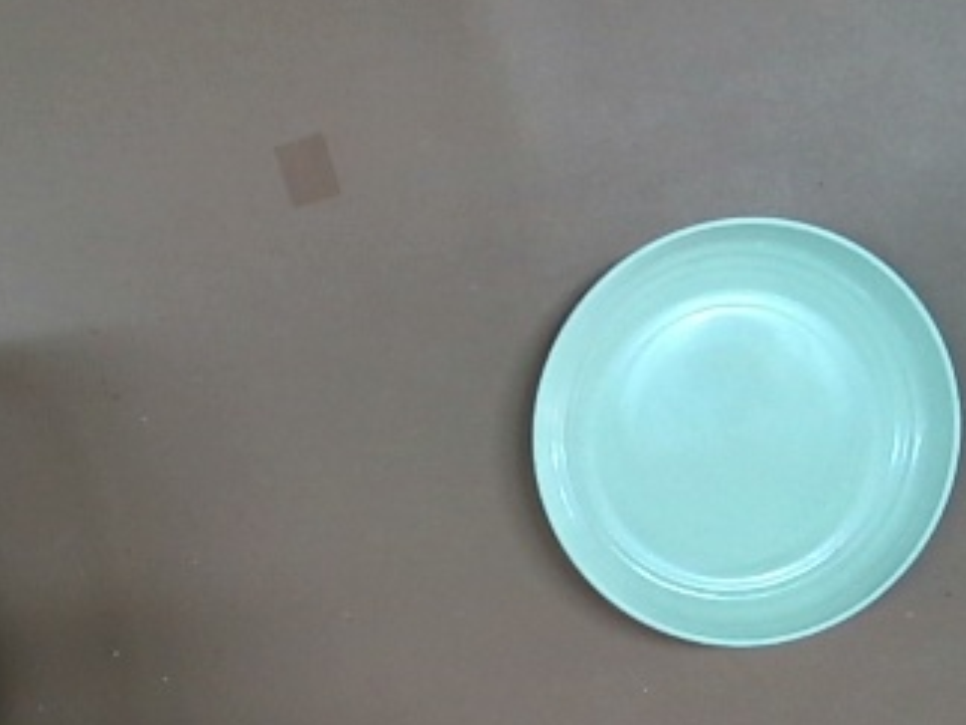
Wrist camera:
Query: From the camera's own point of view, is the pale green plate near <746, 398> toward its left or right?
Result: right
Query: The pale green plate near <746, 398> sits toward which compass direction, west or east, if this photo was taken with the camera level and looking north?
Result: east
